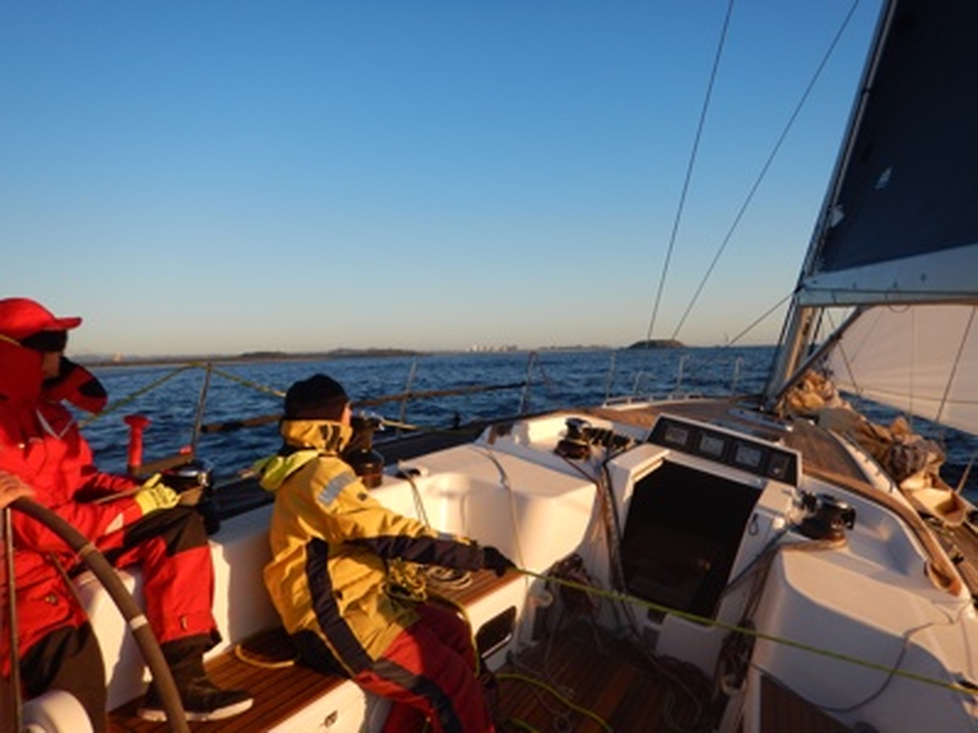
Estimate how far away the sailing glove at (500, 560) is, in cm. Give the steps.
Endpoints: (484, 546), (512, 570)
True span ≈ 11.6 cm
Span in pixels = √((512 - 484)² + (570 - 546)²) = 37 px
Focal length ≈ 680 px
Distance from the camera = focal length · true span / span in pixels = 680 · 11.6 / 37 = 213.2 cm
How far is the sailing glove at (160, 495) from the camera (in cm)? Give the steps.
Endpoints: (141, 512), (179, 494)
True span ≈ 10.1 cm
Span in pixels = √((179 - 141)² + (512 - 494)²) = 42 px
Distance from the camera = focal length · true span / span in pixels = 680 · 10.1 / 42 = 163.5 cm
